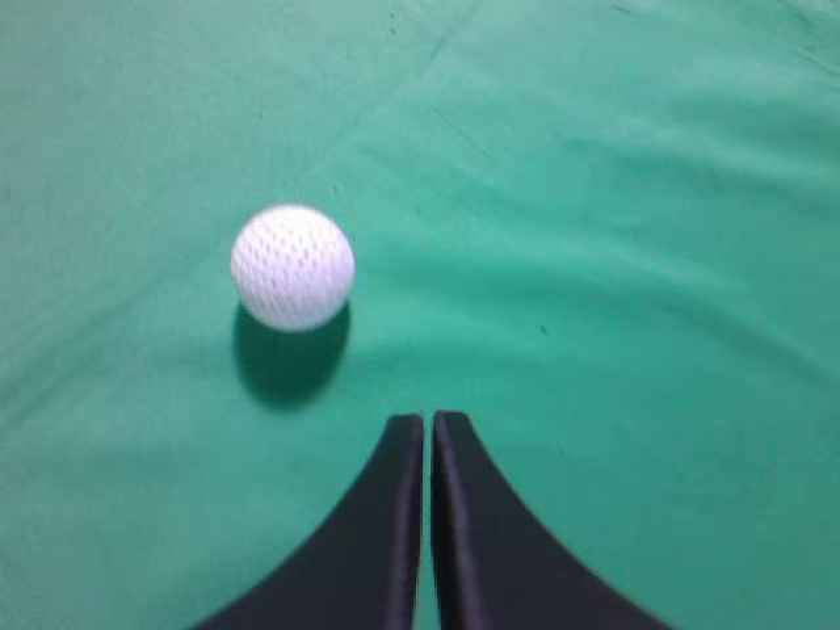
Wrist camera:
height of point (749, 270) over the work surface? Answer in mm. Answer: about 0 mm
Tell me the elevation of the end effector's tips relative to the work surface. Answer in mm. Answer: about 106 mm
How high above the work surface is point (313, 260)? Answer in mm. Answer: about 38 mm
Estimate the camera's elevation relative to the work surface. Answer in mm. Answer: about 231 mm
